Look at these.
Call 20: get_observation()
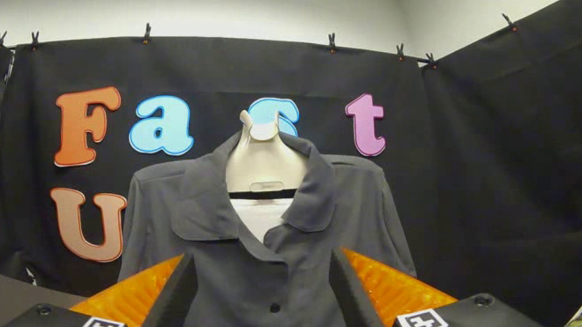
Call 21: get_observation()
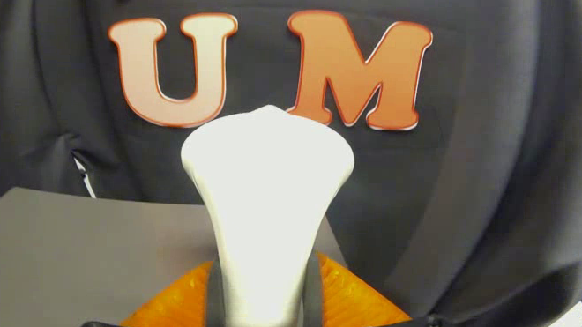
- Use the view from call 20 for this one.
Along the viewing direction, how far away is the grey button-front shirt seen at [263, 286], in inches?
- 15.1 inches.
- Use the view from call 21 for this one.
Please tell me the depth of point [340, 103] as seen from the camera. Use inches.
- 28.7 inches.
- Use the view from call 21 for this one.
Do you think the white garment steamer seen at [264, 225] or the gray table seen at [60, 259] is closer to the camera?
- The white garment steamer.
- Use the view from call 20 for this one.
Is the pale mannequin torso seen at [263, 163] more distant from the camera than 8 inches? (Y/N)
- Y.
